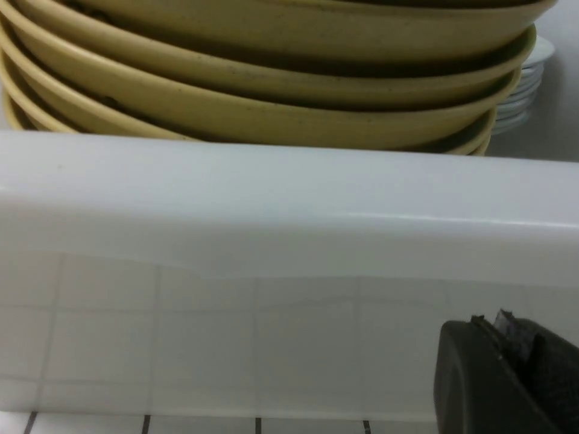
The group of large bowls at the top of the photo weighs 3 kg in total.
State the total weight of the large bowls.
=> The large bowls weigh 3 kg in total.
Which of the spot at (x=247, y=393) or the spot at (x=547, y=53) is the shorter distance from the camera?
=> The spot at (x=247, y=393), I think.
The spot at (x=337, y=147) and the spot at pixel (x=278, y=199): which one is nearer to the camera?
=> Should be the spot at pixel (x=278, y=199).
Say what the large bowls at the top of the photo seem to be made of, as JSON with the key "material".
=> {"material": "plastic"}
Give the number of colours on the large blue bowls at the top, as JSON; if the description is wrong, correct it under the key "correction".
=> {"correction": "The large bowls at the top are not blue; they are a mustard yellow."}
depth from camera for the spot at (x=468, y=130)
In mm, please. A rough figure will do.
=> The spot at (x=468, y=130) sits about 188 millimeters away.
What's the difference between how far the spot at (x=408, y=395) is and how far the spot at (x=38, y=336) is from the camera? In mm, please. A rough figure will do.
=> The spot at (x=408, y=395) is 37 millimeters farther back.
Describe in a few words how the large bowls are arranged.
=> Stacked inside one another
